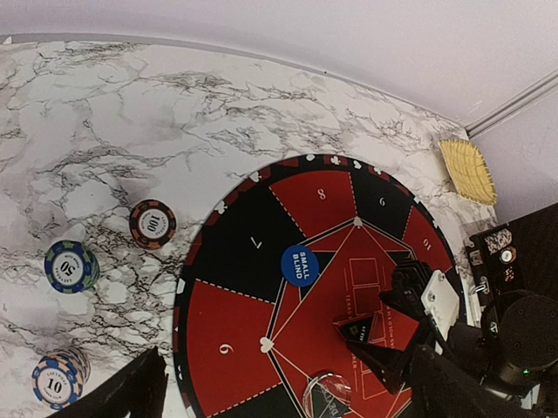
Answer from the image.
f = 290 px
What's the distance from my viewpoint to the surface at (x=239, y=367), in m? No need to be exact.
0.27 m from the camera.
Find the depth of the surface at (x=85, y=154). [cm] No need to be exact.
I'd estimate 27 cm.
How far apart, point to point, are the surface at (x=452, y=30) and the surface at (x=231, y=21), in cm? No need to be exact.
Just about 39 cm.
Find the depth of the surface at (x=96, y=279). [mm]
Somewhere near 232 mm.
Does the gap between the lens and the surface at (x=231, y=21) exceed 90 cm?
No
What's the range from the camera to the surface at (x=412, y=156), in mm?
About 519 mm.
